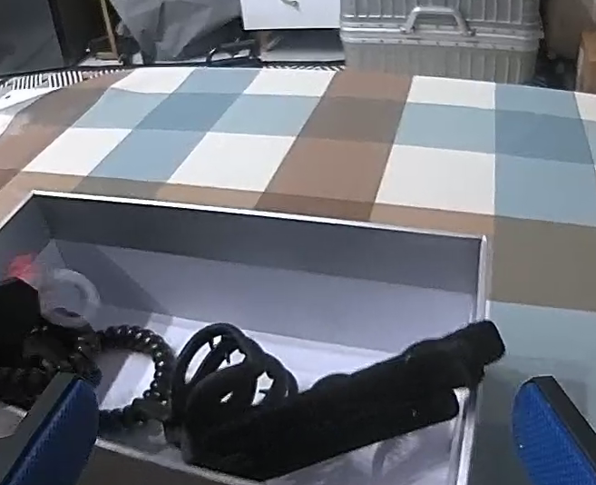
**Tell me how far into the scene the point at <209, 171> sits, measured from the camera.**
The camera is 0.339 meters from the point at <209, 171>.

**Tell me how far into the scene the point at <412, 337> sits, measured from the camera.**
The camera is 0.198 meters from the point at <412, 337>.

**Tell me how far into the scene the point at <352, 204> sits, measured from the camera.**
The camera is 0.297 meters from the point at <352, 204>.

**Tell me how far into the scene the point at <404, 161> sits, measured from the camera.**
The camera is 0.326 meters from the point at <404, 161>.

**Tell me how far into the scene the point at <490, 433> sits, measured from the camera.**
The camera is 0.184 meters from the point at <490, 433>.

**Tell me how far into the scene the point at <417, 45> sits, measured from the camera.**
The camera is 1.220 meters from the point at <417, 45>.

